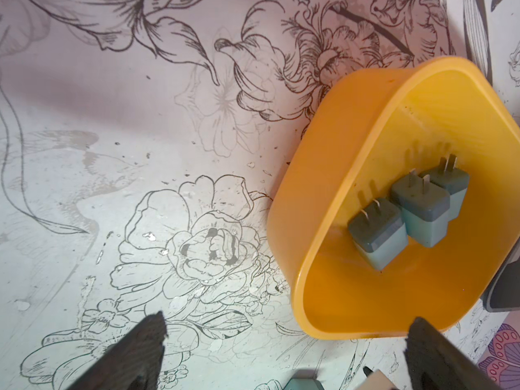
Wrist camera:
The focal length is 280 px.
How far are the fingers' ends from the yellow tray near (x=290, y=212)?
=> 2.8in
